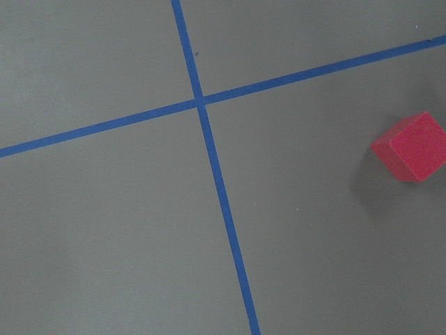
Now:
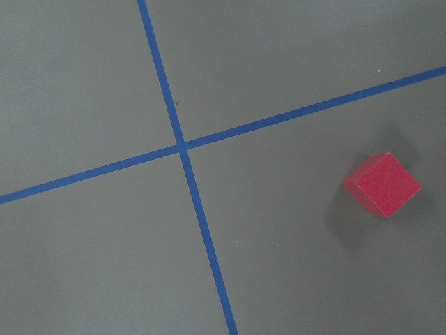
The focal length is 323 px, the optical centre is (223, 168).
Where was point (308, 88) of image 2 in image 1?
[339, 42]
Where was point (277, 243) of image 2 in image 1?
[297, 208]
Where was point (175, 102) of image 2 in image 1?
[195, 53]
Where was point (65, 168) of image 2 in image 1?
[75, 120]
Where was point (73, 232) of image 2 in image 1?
[82, 188]
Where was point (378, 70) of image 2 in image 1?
[416, 26]
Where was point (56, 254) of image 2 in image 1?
[63, 210]
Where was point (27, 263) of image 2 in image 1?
[33, 218]
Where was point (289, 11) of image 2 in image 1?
out of view
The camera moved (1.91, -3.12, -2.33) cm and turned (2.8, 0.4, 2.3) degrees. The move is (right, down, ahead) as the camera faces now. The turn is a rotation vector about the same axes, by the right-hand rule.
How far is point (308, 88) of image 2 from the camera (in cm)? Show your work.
Match in image 1: (339, 42)
Lens distortion: small
With the camera's turn undone = (339, 42) rotated by (-2.8, -0.4, -2.3) degrees = (330, 56)
Parallax in y = 56 − 88 = -32 px
Pixels from centre = 56 − 168 = -112 px
Depth = (focal length × move down − pixels from centre × move ahead) / parallax = (323 × (-3.12) − (-112) × (-2.33)) / (-32) = (-1007.76 − 260.96) / (-32) = -1268.72 / (-32) = 39.6 cm
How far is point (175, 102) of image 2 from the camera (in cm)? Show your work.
Match in image 1: (195, 53)
Lens distortion: small
With the camera's turn undone = (195, 53) rotated by (-2.8, -0.4, -2.3) degrees = (189, 72)
Parallax in y = 72 − 102 = -30 px
Pixels from centre = 72 − 168 = -96 px
Depth = (focal length × move down − pixels from centre × move ahead) / parallax = (323 × (-3.12) − (-96) × (-2.33)) / (-30) = (-1007.76 − 223.68) / (-30) = -1231.44 / (-30) = 41.0 cm
